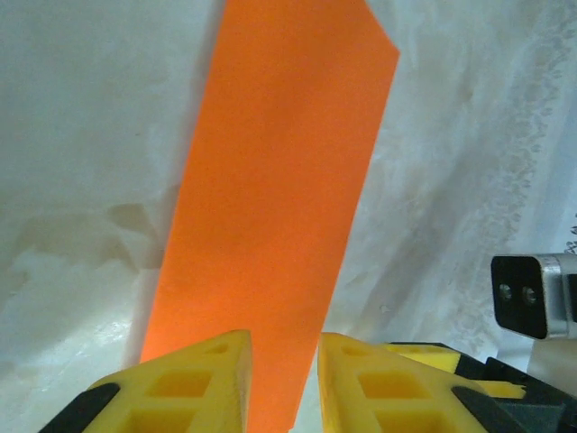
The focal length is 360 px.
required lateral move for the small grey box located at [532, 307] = right
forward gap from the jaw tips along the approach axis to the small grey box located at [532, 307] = 7.3 cm
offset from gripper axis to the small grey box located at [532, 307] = 12.6 cm to the right, 4.7 cm down
